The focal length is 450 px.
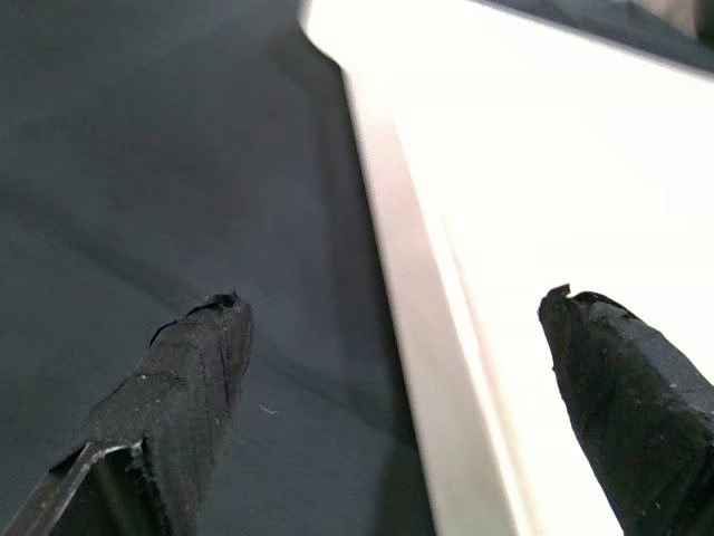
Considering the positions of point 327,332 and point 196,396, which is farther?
point 327,332

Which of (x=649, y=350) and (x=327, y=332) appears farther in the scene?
(x=327, y=332)

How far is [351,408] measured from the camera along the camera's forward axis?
13.8 centimetres

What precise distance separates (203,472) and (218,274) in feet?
0.27

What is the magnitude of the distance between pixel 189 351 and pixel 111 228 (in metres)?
0.09

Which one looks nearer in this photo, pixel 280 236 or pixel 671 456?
pixel 671 456

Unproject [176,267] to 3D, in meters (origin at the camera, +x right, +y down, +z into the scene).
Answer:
(-0.057, 0.001, 0.142)

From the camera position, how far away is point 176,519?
0.219ft

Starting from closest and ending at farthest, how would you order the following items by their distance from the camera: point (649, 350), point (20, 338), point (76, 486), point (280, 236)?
point (76, 486) → point (649, 350) → point (20, 338) → point (280, 236)

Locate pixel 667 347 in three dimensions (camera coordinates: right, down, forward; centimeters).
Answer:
(5.1, 1.4, 7.4)

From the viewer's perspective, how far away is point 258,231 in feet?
0.52

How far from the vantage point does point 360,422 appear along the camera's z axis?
0.14m

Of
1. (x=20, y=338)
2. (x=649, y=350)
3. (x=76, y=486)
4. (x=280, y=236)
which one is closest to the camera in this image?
(x=76, y=486)

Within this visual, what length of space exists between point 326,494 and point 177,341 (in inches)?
2.69

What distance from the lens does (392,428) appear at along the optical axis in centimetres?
13.9

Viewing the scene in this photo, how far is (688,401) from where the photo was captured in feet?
0.21

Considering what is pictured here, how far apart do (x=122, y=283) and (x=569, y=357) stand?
0.12 meters

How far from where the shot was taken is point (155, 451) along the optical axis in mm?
60

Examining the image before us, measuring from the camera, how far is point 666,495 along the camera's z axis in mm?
64

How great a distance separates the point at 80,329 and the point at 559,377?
0.12 metres

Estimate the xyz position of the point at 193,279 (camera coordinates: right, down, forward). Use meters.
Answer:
(-0.052, 0.005, 0.142)

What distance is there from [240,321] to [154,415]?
0.115ft

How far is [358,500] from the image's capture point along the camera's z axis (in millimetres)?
123
